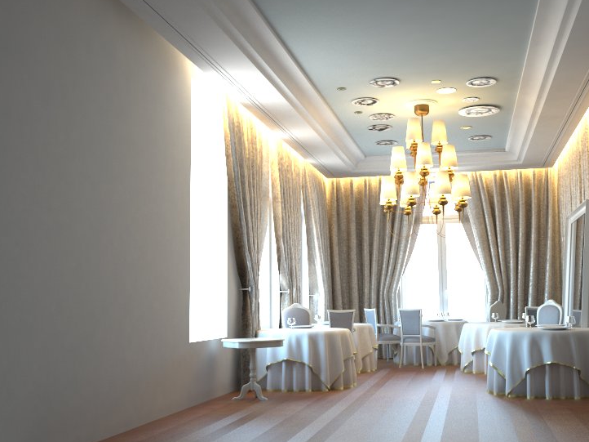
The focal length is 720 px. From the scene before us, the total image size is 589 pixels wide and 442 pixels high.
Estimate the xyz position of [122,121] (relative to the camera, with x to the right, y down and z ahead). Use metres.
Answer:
(-1.71, -0.99, 7.30)

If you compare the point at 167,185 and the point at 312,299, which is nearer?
the point at 167,185

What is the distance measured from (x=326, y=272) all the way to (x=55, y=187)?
10159 millimetres

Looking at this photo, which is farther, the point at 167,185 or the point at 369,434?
the point at 167,185

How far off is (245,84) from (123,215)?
300 centimetres

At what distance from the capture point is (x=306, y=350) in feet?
33.2

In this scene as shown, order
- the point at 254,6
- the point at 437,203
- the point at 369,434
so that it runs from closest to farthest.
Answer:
the point at 369,434, the point at 254,6, the point at 437,203

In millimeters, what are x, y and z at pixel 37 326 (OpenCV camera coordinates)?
(-2014, 827, 5762)

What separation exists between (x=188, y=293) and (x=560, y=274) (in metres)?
9.55

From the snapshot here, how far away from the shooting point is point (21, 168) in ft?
18.5

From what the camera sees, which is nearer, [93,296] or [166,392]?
[93,296]

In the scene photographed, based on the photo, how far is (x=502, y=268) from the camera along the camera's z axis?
15361mm

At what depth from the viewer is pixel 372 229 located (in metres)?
16.4

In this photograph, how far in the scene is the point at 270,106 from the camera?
10.5m

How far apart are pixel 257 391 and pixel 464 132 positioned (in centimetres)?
660

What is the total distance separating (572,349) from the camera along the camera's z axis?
8.88 meters

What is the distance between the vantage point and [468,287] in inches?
875

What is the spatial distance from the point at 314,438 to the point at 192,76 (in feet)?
15.9

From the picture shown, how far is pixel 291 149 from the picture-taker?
13823 mm

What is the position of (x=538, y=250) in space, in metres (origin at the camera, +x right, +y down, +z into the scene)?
(5.21, 0.63, 15.28)

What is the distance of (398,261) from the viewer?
1584 centimetres

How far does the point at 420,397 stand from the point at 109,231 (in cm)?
460

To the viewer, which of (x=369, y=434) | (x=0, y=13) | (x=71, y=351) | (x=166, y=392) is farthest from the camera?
(x=166, y=392)
